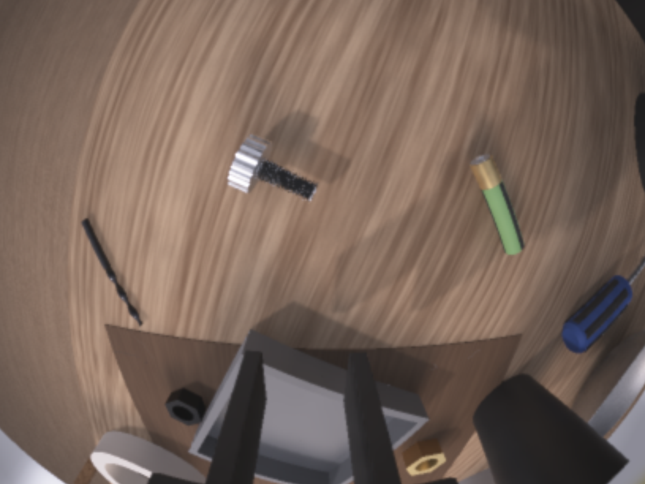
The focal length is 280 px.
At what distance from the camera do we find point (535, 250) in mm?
111

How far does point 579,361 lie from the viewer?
0.14 meters

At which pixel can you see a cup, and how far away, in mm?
(522,440), 89 mm

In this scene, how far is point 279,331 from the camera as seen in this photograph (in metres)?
0.11

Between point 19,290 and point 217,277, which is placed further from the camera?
point 19,290

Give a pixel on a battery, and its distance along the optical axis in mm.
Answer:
(498, 203), 94 mm

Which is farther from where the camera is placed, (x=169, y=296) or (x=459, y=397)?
(x=459, y=397)

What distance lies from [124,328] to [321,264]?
0.351 ft

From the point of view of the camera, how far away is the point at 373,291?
0.11 m

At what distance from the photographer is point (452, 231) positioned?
10.6 cm

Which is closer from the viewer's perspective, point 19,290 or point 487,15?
point 487,15

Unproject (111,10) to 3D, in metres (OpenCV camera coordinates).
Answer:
(-0.728, -0.836, 0.513)

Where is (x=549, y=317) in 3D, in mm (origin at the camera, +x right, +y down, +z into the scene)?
(138, 44, 123)

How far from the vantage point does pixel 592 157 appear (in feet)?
0.33

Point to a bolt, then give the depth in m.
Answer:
(266,170), 0.085 m

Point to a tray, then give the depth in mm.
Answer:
(304, 418), 124 mm

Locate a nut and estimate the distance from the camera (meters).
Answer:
(187, 400), 0.113 meters

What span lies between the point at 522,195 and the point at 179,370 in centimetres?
18.8

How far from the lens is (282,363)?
4.00 inches

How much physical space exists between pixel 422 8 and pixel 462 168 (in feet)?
0.24

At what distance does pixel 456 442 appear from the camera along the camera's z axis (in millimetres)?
145

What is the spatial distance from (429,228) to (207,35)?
0.12 metres
